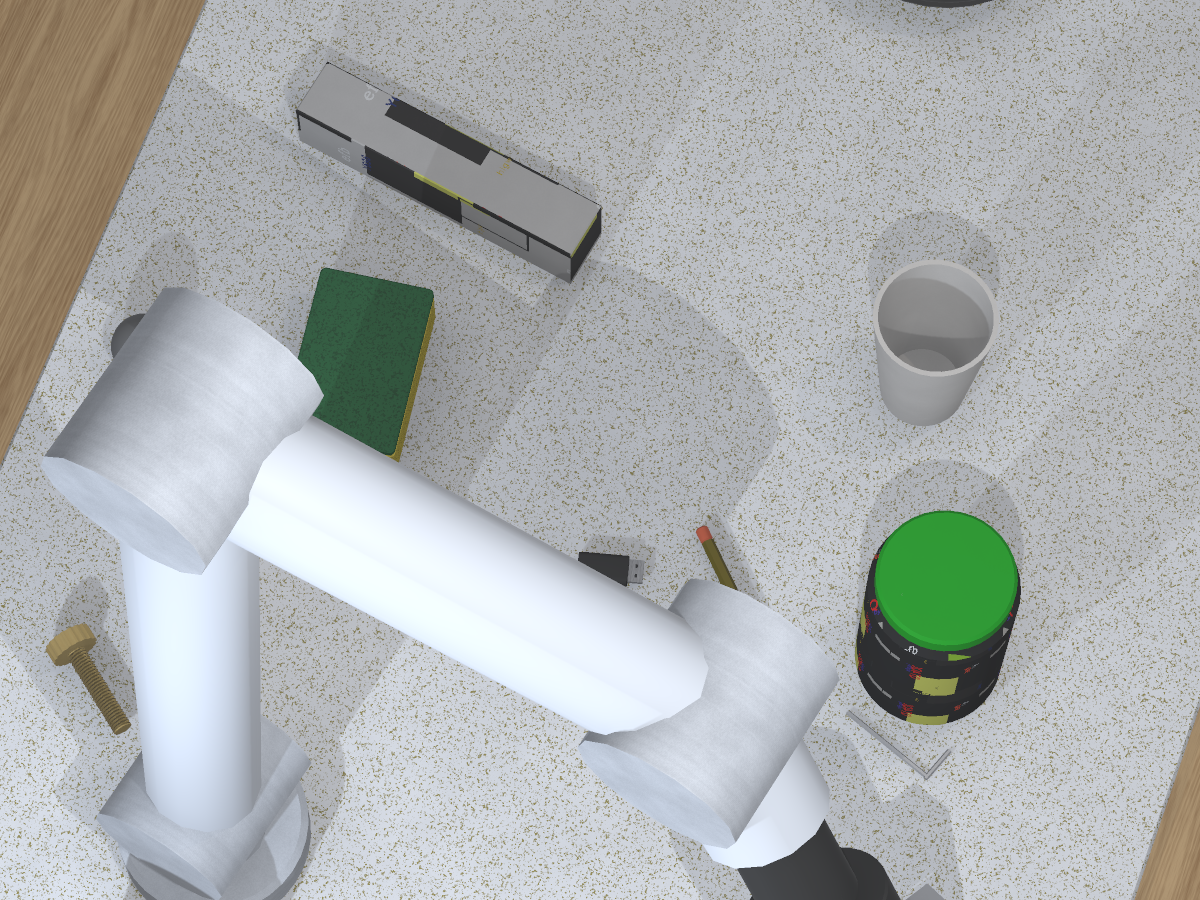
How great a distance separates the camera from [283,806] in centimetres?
267.3

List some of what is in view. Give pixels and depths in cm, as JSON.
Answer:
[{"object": "cup", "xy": [931, 338], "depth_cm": 279.2}, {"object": "plug", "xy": [615, 566], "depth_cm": 275.0}]

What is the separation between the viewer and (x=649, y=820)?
8.882 ft

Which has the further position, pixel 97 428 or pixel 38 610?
pixel 38 610

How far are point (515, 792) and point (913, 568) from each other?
0.934 ft

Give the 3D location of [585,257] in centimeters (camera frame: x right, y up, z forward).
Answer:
(-0.9, 11.7, 282.4)

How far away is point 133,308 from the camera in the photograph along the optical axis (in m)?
2.816

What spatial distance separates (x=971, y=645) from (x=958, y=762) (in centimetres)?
14.4

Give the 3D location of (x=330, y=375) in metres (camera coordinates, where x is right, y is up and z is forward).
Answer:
(-0.161, 0.044, 2.760)

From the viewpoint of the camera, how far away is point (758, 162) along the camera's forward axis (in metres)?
2.852

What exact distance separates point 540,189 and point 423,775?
1.191ft

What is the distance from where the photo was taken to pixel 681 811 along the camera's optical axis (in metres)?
2.115

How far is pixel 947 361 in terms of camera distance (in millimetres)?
2803

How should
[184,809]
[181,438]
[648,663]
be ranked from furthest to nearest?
[184,809] → [648,663] → [181,438]

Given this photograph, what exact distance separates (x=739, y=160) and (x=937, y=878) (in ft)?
1.537

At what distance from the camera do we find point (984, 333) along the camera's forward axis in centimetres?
272.4

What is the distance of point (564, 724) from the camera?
2.727 meters

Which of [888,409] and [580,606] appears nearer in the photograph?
[580,606]
